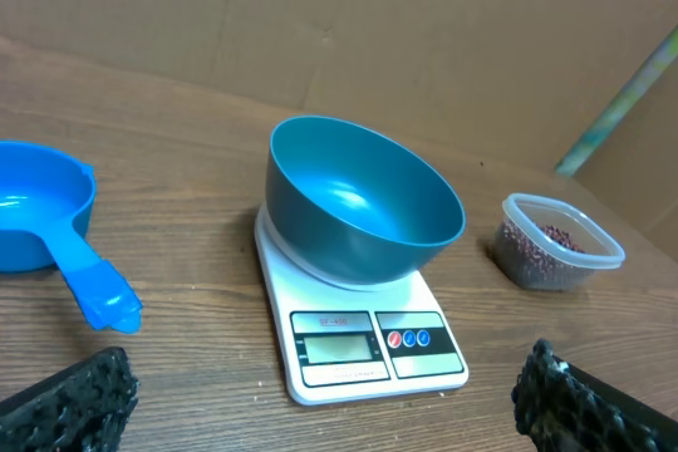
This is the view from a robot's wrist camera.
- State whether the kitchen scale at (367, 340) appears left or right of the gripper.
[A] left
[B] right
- B
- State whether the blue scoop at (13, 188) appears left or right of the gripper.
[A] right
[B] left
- B
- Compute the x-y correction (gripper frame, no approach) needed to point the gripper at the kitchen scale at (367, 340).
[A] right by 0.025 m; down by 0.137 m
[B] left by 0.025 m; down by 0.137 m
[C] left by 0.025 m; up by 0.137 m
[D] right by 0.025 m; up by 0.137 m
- A
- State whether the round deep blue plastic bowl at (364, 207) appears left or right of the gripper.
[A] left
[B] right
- B
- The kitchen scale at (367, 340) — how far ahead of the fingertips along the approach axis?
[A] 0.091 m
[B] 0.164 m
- B
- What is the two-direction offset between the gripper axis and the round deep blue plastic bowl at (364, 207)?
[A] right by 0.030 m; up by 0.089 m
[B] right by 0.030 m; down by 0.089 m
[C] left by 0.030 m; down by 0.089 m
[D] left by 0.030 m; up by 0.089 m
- B
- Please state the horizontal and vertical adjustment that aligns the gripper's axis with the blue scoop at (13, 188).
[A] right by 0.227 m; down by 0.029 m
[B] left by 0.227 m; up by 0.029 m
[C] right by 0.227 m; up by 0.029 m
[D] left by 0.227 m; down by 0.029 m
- D
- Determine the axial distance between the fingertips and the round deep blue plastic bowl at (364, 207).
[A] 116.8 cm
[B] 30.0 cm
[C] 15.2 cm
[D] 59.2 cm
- B
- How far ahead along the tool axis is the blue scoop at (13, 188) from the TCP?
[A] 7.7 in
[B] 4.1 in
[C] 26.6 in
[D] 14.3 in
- A
